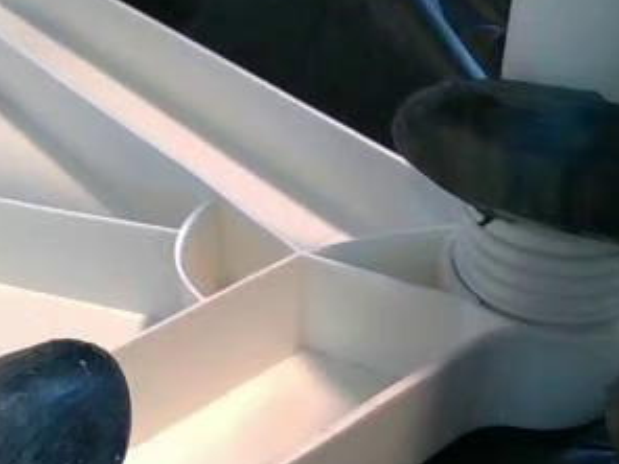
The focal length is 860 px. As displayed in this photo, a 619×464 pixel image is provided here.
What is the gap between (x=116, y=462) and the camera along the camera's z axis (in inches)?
3.75

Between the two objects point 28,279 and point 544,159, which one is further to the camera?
point 28,279

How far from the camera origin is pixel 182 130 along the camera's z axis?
0.318 metres

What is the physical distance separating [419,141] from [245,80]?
0.119 meters

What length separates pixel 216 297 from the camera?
19.5cm

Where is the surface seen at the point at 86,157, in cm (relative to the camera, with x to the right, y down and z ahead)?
(-7.6, -2.5, 29.2)

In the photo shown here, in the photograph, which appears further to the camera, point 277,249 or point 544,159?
point 277,249

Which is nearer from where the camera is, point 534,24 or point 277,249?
point 534,24

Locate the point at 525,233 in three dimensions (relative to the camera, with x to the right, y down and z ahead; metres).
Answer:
(0.050, 0.001, 0.191)

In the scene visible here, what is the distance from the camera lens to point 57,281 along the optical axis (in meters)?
0.236

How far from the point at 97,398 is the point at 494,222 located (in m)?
0.128

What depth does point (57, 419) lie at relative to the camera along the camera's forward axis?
3.11 inches

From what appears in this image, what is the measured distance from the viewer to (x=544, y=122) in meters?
0.169

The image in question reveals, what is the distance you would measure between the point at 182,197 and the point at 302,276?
0.060 meters

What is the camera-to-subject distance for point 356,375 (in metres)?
0.210

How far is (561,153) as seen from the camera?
16.6 cm

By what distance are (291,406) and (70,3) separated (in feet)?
0.806

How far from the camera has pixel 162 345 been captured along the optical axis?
187 millimetres

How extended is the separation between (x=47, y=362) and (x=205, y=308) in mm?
107

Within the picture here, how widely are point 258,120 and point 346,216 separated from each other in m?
0.054

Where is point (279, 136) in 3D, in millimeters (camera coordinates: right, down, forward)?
(-9, -32, 288)
